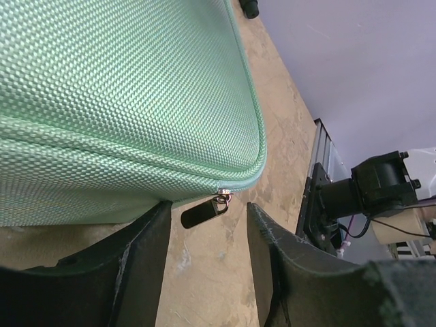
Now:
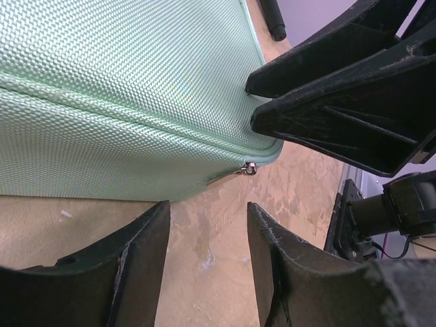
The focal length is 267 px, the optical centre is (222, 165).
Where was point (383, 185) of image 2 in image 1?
[352, 169]
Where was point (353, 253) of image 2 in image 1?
[322, 236]
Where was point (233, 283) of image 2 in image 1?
[210, 281]
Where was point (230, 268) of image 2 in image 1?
[206, 265]
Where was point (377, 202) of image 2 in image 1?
[345, 186]
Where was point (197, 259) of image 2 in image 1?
[172, 261]
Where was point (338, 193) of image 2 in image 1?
[308, 177]
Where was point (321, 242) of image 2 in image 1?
[293, 228]
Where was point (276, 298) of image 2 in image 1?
on the gripper
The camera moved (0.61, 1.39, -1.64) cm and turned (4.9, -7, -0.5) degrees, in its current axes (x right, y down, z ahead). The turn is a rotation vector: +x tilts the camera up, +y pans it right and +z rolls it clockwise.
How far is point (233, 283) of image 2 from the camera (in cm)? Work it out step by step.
Same point in image 1: (210, 281)
Lens distortion: small
Without the rotation = (210, 281) rotated by (-4.9, 7, 0.5) degrees = (242, 310)
Parallax in y = 310 - 283 = 27 px
Pixels from centre = 310 - 165 = 145 px
Depth = (focal length * move down - pixels from centre * move ahead) / parallax = (267 * 1.39 - 145 * (-1.64)) / 27 = (371.13 - (-237.8)) / 27 = 608.93 / 27 = 22.6 cm
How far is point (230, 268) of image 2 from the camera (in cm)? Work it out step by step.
Same point in image 1: (206, 265)
Lens distortion: small
Without the rotation = (206, 265) rotated by (-4.9, 7, 0.5) degrees = (238, 292)
Parallax in y = 292 - 268 = 24 px
Pixels from centre = 292 - 165 = 127 px
Depth = (focal length * move down - pixels from centre * move ahead) / parallax = (267 * 1.39 - 127 * (-1.64)) / 24 = (371.13 - (-208.28)) / 24 = 579.41 / 24 = 24.1 cm
